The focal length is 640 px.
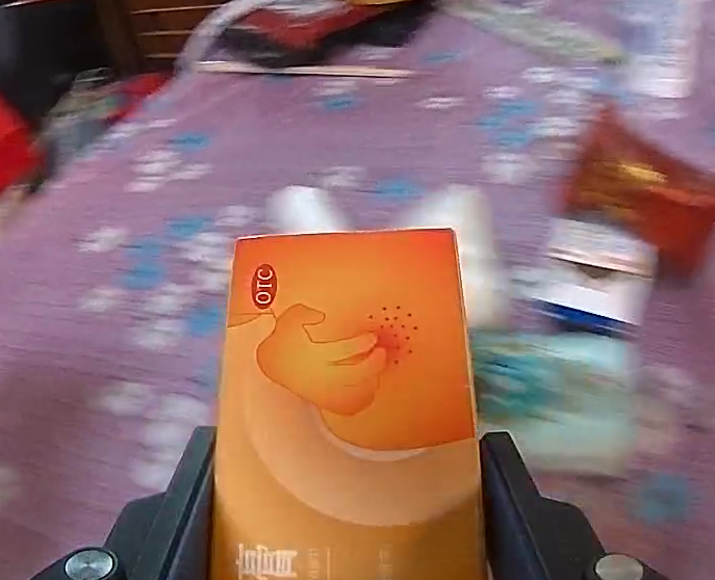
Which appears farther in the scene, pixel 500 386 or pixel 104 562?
pixel 500 386

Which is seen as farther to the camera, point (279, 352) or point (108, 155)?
point (108, 155)

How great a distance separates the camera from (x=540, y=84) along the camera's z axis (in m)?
0.410

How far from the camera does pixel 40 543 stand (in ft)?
0.716

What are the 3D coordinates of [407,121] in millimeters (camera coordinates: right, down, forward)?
(32, -109, 402)

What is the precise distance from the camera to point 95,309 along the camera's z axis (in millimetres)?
322

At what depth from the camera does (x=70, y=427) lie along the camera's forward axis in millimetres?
262

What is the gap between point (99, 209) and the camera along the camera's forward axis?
1.300 ft

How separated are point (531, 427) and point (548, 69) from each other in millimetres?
317

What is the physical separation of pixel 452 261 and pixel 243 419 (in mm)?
49

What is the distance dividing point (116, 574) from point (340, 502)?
0.125 feet

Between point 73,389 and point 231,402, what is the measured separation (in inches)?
8.17

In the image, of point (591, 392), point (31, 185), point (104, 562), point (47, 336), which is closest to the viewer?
point (104, 562)

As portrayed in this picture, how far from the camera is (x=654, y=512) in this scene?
0.599 ft

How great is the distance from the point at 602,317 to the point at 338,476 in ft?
0.476

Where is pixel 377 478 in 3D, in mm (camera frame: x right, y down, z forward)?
(3, 30, 99)

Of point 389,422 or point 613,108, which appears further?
point 613,108

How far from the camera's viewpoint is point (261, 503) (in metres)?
0.097

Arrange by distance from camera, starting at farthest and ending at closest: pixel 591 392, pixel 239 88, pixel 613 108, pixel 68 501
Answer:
pixel 239 88
pixel 613 108
pixel 68 501
pixel 591 392

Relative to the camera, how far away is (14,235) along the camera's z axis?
396 mm

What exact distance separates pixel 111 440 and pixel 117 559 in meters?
0.195

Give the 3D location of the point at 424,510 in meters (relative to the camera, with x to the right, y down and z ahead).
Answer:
(0.011, 0.035, 0.097)

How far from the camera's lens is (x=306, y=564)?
9.1 cm
